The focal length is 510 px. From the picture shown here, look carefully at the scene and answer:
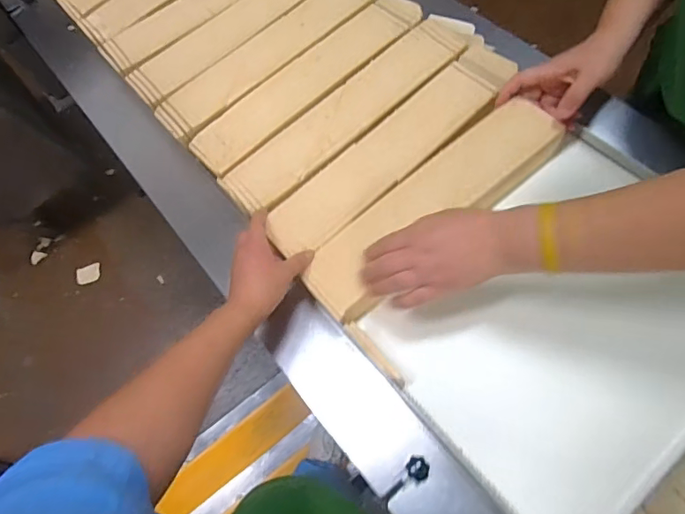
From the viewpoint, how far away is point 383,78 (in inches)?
26.38

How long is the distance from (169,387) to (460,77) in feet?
1.699

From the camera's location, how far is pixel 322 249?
0.594 metres

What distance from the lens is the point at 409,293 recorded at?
1.765ft

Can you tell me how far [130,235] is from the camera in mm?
1647

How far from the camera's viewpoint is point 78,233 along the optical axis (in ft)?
5.426

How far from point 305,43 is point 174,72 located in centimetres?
20.0

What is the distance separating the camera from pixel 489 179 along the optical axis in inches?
24.16

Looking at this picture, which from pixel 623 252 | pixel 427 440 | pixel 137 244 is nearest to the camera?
pixel 623 252

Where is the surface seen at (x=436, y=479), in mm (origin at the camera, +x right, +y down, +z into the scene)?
(90, 215, 545)

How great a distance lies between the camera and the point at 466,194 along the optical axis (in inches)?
23.98

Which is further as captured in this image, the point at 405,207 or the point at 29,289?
the point at 29,289

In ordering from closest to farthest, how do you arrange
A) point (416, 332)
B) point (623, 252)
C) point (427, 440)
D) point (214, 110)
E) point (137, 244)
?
point (623, 252) < point (427, 440) < point (416, 332) < point (214, 110) < point (137, 244)

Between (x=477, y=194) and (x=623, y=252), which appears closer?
(x=623, y=252)

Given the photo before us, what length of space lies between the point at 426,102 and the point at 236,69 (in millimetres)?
276

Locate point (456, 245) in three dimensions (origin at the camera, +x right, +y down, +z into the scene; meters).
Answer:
(0.105, -0.014, 0.485)

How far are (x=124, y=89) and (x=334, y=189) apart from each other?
36.4 cm

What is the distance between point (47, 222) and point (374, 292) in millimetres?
1519

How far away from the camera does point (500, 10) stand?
205.2 cm

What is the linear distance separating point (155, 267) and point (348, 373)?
121.3 cm

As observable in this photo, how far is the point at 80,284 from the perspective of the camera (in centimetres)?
165.4

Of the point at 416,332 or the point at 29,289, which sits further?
the point at 29,289

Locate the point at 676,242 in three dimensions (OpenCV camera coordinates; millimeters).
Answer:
(241, -14, 390)
